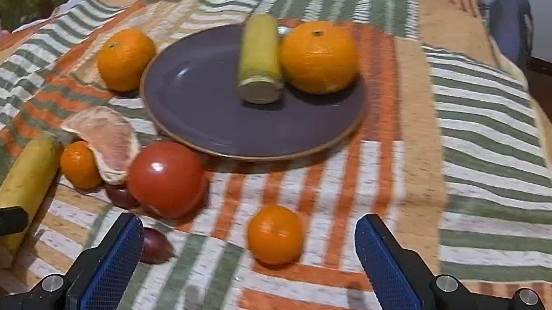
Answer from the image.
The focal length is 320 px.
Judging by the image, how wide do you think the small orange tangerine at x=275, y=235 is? 33 millimeters
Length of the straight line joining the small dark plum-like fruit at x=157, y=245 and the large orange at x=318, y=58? 175 millimeters
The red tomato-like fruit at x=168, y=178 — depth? 180 millimeters
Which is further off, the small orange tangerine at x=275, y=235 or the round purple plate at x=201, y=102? the round purple plate
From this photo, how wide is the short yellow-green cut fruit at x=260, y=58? 32 millimeters
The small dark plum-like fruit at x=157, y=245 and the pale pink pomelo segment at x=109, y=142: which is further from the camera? the pale pink pomelo segment
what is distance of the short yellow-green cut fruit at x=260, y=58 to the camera 253 millimeters
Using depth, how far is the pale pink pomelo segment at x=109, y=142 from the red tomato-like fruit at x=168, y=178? 68 millimeters
